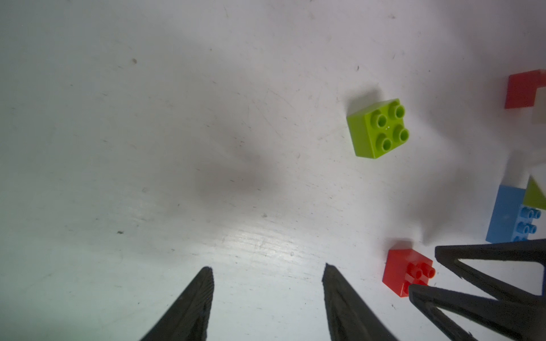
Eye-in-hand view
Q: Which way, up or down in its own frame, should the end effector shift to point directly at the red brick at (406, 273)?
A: down
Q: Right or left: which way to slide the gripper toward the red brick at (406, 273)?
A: right
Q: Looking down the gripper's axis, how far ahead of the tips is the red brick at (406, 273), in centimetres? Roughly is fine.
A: 5 cm
